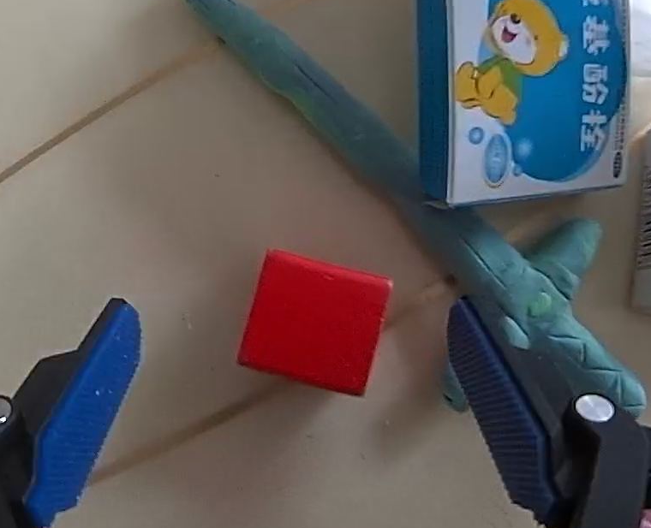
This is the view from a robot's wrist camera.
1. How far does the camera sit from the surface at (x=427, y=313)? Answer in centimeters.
approximately 15.1 centimeters
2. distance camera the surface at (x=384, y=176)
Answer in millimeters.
approximately 142 millimeters
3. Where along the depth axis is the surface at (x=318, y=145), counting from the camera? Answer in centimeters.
approximately 15.3 centimeters
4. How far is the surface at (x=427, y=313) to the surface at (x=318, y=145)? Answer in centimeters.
approximately 5.9 centimeters
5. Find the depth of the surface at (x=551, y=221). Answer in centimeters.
approximately 15.3 centimeters
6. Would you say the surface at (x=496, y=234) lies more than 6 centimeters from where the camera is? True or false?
true
